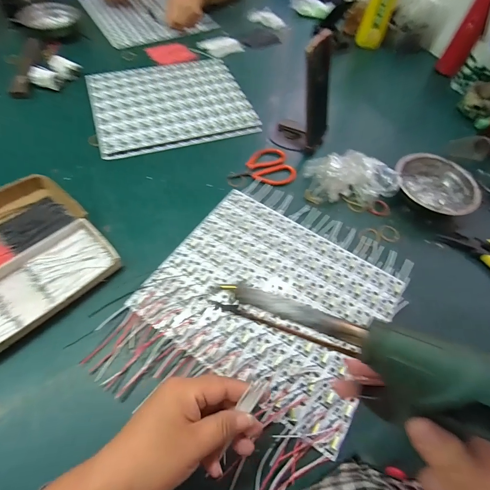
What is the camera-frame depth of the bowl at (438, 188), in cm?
48.8
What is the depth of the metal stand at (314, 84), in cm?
48.5
